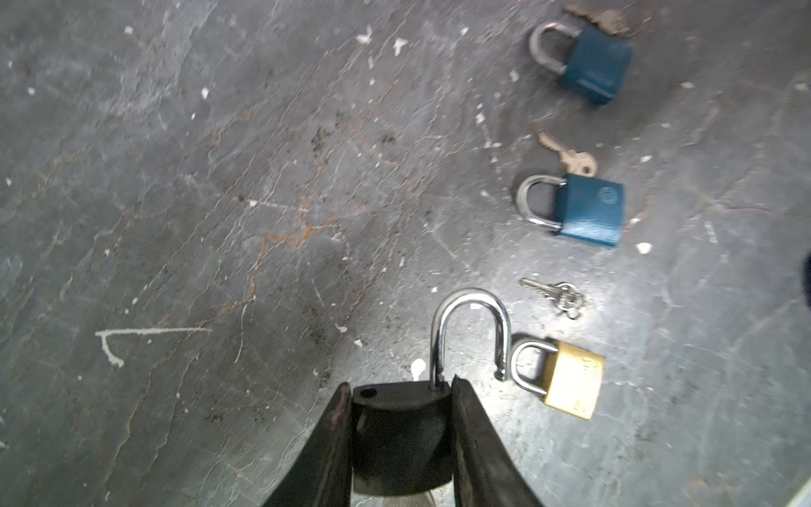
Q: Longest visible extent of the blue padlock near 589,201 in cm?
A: 6
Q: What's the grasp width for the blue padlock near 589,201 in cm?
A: 4
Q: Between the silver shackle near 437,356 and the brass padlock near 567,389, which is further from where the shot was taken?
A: brass padlock
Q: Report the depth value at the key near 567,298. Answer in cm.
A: 18
